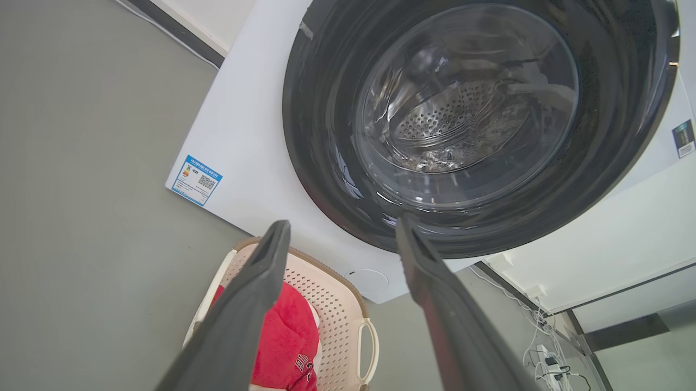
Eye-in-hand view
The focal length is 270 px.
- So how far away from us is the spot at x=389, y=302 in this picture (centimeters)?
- 79.9cm
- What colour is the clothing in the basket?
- Red
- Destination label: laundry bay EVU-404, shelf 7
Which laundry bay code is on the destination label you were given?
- EVU-404
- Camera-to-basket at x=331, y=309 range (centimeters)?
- 55.8cm
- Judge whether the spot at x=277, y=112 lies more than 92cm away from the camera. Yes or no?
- no
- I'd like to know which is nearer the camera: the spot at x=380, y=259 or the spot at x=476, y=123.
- the spot at x=476, y=123
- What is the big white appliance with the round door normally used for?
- Washing clothes
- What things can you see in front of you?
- I can see a front-loading washing machine, a laundry basket with clothing in it, and some cables and a power strip on the floor.
